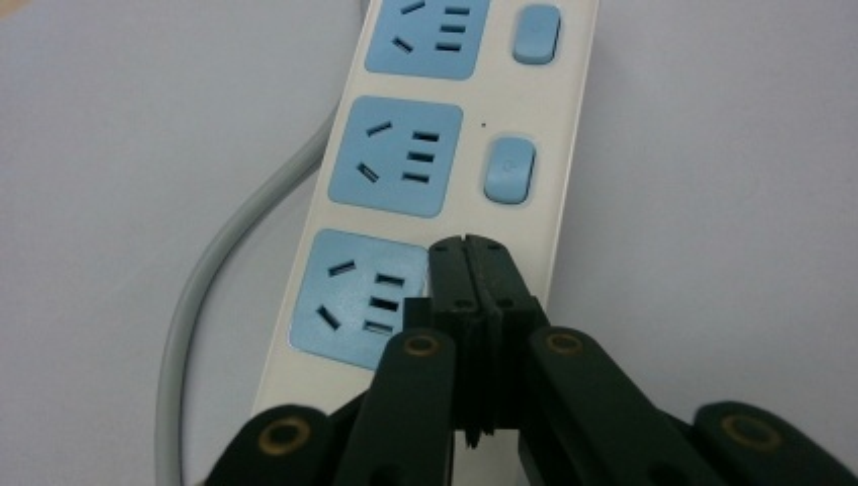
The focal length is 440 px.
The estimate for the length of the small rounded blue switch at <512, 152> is 0.7 inches.
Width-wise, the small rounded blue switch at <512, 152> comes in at 0.4 inches.
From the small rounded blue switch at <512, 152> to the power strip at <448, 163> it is 0.7 inches.
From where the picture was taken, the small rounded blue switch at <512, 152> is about 4.6 inches away.
